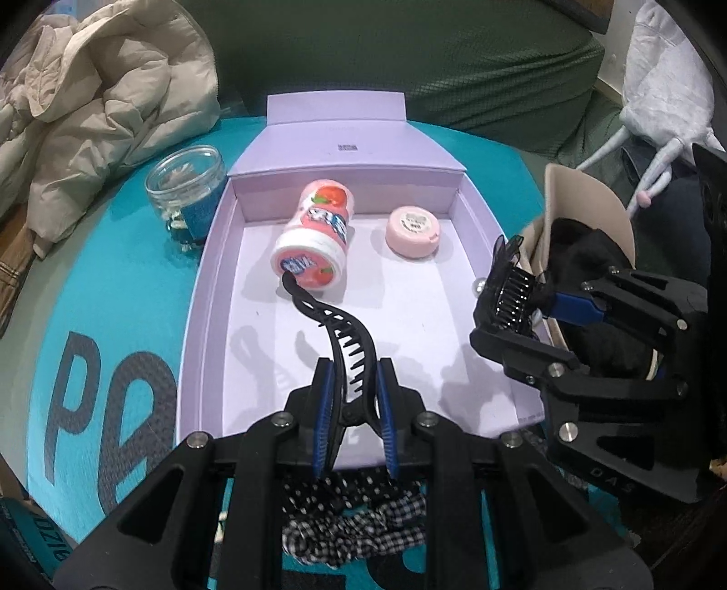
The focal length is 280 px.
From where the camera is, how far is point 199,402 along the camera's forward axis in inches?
5.40

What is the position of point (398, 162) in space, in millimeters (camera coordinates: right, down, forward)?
(39, -118, 231)

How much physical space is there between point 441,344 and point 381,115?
372 millimetres

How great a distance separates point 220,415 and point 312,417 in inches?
4.72

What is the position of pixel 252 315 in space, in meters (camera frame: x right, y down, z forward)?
(-0.079, 0.018, 0.207)

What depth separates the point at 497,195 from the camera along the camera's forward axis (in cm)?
30.7

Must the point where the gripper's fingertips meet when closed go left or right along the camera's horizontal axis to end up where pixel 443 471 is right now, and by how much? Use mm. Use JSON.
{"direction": "right", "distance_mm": 22}

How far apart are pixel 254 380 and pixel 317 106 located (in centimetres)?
40.2

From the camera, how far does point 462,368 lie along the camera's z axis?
0.193 m

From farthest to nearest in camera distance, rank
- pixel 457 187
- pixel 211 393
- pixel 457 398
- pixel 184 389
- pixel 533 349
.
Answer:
pixel 457 187 → pixel 457 398 → pixel 211 393 → pixel 184 389 → pixel 533 349

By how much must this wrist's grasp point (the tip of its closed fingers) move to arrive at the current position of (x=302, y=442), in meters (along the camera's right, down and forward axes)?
(-0.015, 0.009, -0.058)

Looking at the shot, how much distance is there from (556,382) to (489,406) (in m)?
0.112

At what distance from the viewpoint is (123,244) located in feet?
0.797

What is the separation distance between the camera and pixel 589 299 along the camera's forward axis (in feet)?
0.335

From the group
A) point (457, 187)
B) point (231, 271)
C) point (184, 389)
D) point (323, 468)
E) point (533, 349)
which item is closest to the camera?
point (323, 468)

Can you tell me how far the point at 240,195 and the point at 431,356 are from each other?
21.5 centimetres

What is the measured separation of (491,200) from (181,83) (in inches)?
19.84

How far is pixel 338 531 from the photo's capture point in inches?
4.66

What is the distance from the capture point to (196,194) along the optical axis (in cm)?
19.2

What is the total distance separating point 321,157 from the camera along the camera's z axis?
9.24 inches

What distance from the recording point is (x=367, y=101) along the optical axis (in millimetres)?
374

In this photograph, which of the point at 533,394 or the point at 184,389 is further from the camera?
the point at 533,394

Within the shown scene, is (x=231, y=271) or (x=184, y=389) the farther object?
(x=231, y=271)

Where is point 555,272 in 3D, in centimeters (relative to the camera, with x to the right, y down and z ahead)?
(16.9, -1.7, 19.2)

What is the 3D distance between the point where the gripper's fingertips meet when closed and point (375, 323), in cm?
8.2

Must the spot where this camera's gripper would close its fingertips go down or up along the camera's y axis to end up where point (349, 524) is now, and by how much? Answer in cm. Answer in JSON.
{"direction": "down", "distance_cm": 10.1}

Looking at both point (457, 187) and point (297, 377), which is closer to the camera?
point (297, 377)
